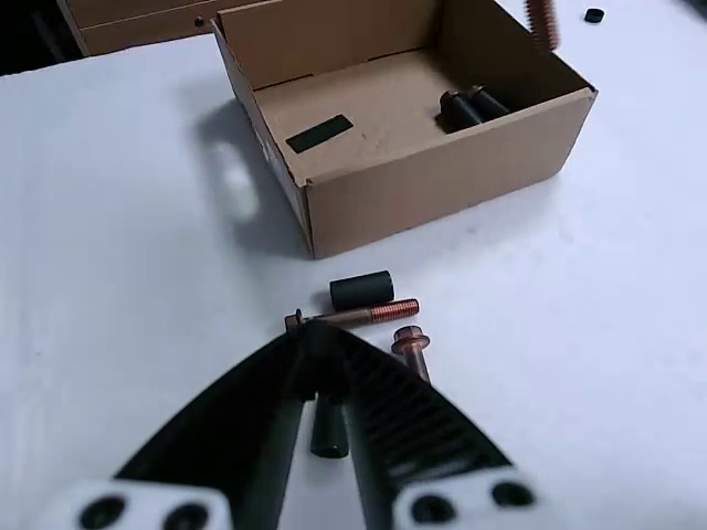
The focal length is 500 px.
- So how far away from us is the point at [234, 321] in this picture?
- Roughly 27.7 cm from the viewpoint.
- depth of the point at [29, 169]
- 35.2 cm or so.
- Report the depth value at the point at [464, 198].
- I'd estimate 31.2 cm.
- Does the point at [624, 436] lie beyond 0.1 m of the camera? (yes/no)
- Yes
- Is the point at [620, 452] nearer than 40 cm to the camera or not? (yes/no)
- Yes
